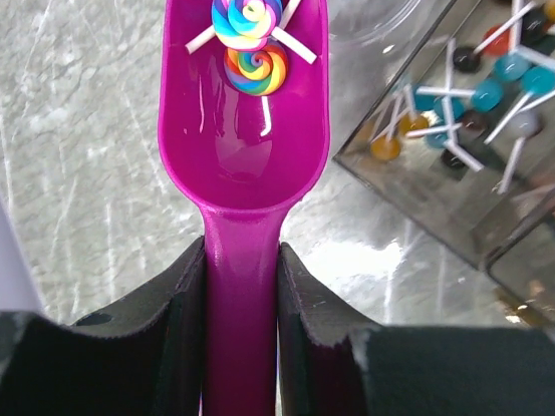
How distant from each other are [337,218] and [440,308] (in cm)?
8.2

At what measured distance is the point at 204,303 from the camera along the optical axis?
0.370ft

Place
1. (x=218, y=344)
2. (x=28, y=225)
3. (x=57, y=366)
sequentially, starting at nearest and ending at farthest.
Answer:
(x=57, y=366) < (x=218, y=344) < (x=28, y=225)

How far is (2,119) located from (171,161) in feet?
1.056

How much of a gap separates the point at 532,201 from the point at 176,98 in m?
0.190

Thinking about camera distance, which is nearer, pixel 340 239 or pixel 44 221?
pixel 340 239

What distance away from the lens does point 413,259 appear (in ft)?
0.792

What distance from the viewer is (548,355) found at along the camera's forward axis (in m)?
0.034

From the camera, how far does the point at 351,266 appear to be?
0.843ft

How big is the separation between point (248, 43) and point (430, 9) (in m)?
0.124

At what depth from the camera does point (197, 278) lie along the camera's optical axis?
0.341ft

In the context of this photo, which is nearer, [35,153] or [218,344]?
[218,344]

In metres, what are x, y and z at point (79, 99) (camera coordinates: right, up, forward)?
(-0.161, 0.088, 0.311)

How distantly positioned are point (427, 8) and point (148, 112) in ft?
0.646

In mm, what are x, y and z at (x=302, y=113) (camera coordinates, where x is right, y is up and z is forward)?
(9, 34, 143)

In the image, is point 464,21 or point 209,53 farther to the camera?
point 464,21

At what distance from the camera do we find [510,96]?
20.2 centimetres

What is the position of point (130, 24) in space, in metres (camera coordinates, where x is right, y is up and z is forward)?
(-0.107, 0.134, 0.278)

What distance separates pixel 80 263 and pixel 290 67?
291 millimetres

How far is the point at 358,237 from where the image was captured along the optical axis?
25.1cm

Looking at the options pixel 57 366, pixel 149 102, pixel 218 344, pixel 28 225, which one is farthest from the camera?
pixel 28 225

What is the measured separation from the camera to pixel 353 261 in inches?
10.06

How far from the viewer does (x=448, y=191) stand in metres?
0.226
